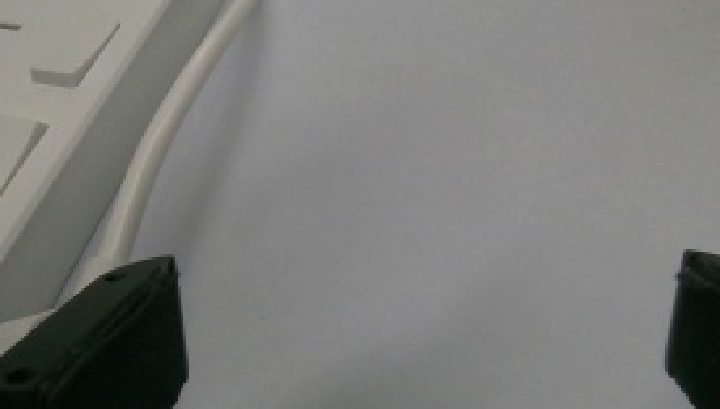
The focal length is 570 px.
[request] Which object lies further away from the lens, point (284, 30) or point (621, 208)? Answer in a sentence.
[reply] Point (284, 30) is farther.
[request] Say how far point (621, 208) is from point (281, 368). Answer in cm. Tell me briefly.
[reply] 11.0 centimeters
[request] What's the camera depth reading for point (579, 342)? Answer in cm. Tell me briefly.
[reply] Estimated at 14.4 centimeters.
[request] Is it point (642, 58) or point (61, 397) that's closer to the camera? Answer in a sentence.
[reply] Point (61, 397) is closest.
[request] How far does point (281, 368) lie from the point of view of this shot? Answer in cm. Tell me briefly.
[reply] Depth: 13.9 centimeters.
